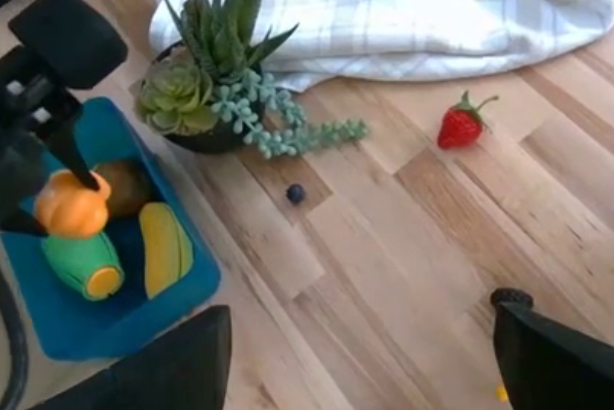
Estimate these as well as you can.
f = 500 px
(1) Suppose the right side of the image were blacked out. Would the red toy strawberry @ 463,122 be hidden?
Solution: Yes.
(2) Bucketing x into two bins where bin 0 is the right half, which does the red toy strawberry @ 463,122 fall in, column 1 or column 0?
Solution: Column 0.
